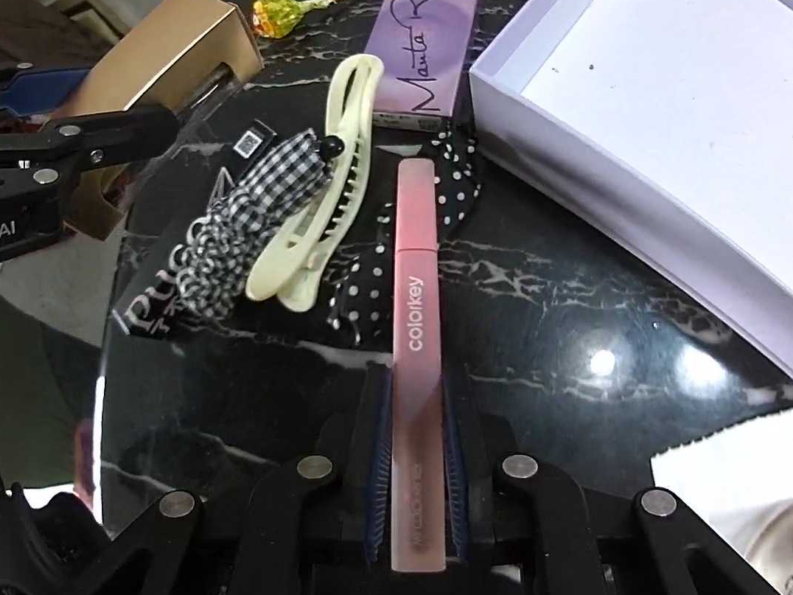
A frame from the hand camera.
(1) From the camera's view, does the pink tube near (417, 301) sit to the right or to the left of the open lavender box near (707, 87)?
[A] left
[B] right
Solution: [A]
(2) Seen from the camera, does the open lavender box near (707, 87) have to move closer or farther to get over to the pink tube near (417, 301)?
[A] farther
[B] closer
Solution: [B]
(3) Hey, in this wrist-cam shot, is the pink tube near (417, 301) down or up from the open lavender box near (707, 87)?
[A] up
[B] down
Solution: [B]
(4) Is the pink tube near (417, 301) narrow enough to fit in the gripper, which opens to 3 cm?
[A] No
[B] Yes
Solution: [B]
